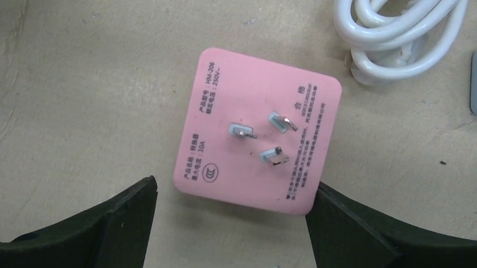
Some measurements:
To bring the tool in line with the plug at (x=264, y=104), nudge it right.
